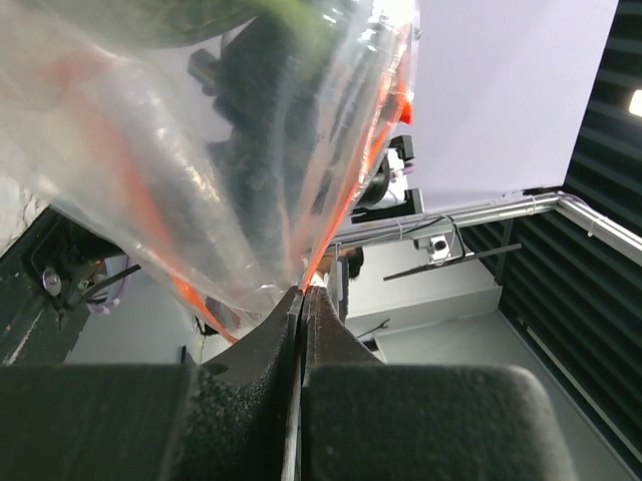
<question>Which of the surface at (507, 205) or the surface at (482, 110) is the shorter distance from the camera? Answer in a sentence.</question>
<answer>Of the surface at (507, 205) and the surface at (482, 110), the lower depth value goes to the surface at (482, 110).</answer>
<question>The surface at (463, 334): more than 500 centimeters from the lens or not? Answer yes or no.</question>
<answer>No</answer>
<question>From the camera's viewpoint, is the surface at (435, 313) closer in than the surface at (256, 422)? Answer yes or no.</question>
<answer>No</answer>
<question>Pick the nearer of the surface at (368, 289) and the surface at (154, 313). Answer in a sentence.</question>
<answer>Weighing the surface at (368, 289) against the surface at (154, 313) for camera distance, the nearer is the surface at (154, 313).</answer>
